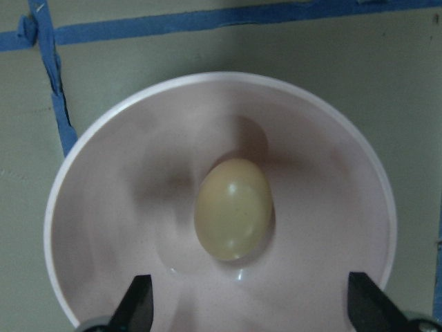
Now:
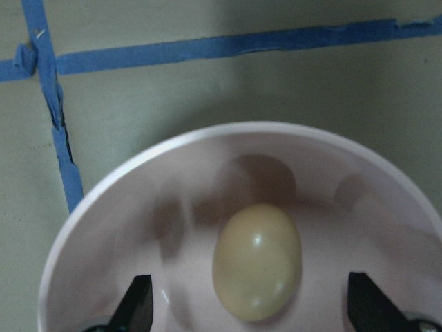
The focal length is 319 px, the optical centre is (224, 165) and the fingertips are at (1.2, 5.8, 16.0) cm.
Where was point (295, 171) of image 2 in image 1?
[268, 131]
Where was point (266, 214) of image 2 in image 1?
[241, 168]
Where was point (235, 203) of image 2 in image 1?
[215, 162]
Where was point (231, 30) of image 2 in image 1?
[210, 5]
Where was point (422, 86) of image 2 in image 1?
[380, 58]
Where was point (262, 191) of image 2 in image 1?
[239, 151]
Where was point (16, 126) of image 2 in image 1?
[19, 91]
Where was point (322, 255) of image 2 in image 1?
[293, 208]
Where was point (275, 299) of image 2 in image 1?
[247, 238]
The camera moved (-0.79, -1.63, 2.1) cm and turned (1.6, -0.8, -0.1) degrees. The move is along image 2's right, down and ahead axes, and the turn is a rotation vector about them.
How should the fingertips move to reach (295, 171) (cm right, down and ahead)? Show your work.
In image 1: (268, 131)
Lens distortion: small
With the camera's turn undone = (268, 131) rotated by (-1.6, 0.8, 0.1) degrees = (272, 140)
Disparity in y = 140 - 171 = -31 px
Pixels from centre = 140 - 165 = -25 px
Depth = (focal length · move down - pixels from centre · move ahead) / disparity = (319 · (-1.63) - (-25) · 2.1) / (-31) = (-519.97 - (-52.5)) / (-31) = -467.47 / (-31) = 15.1 cm
Right of the camera = (x - centre x) · depth / focal length = (295 - 224) · 15.1 / 319 = 3.4 cm
Down from the camera = (y - centre y) · depth / focal length = (171 - 165) · 15.1 / 319 = 0.3 cm
From the fingertips = (right, down, depth) - fingertips = (3.4, 0.3, 15.1) - (1.2, 5.8, 16.0) = (2.2, -5.5, -0.9) cm
Between the fingers? no
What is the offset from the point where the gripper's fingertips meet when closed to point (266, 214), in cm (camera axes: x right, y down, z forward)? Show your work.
In image 1: (241, 168)
Lens distortion: small
With the camera's turn undone = (241, 168) rotated by (-1.6, 0.8, 0.1) degrees = (245, 177)
Disparity in y = 177 - 214 = -37 px
Pixels from centre = 177 - 165 = 12 px
Depth = (focal length · move down - pixels from centre · move ahead) / disparity = (319 · (-1.63) - 12 · 2.1) / (-37) = (-519.97 - 25.2) / (-37) = -545.17 / (-37) = 14.7 cm
Right of the camera = (x - centre x) · depth / focal length = (266 - 224) · 14.7 / 319 = 1.9 cm
Down from the camera = (y - centre y) · depth / focal length = (214 - 165) · 14.7 / 319 = 2.3 cm
From the fingertips = (right, down, depth) - fingertips = (1.9, 2.3, 14.7) - (1.2, 5.8, 16.0) = (0.7, -3.5, -1.3) cm
Between the fingers? no
